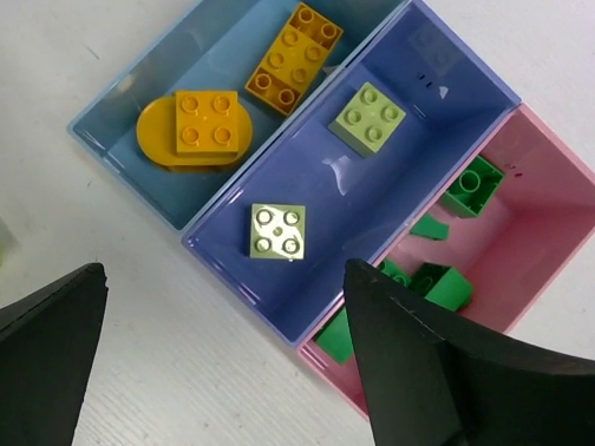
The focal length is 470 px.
Question: Of left or right, which half of the picture lacks the part of the pink bin near (551, 202)?
Answer: left

Question: After a horizontal flip of this photo, the gripper would be on which side of the yellow-orange lego near (300, 51): left or right?
Answer: right

Question: After a vertical cut through the gripper's center, which piece, left or right, should I keep to get rid of the yellow-orange lego near (300, 51)?
Answer: left

